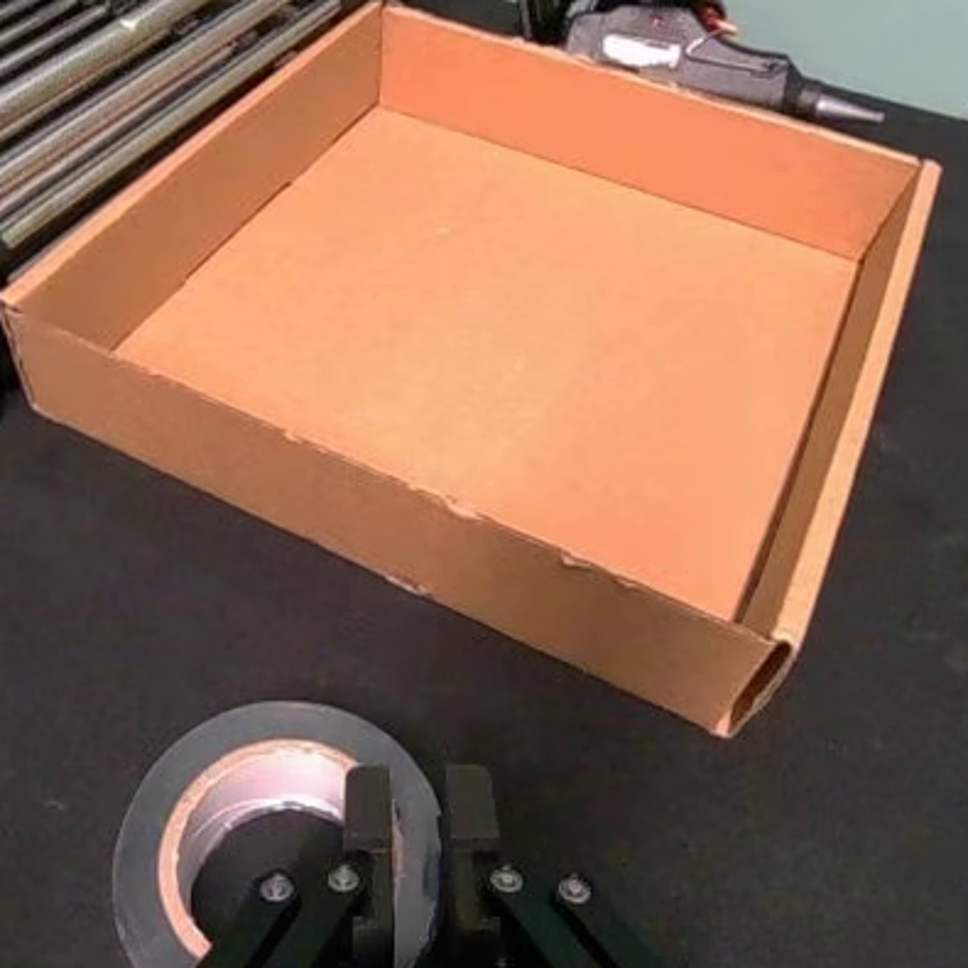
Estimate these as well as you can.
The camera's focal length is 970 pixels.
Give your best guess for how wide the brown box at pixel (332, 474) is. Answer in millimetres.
Best guess: 201 mm.
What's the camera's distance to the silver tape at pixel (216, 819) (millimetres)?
The depth is 194 mm.
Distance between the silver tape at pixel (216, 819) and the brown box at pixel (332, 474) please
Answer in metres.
Roughly 0.077 m.
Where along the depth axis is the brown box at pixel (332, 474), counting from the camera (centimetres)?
That's 21.8 cm.
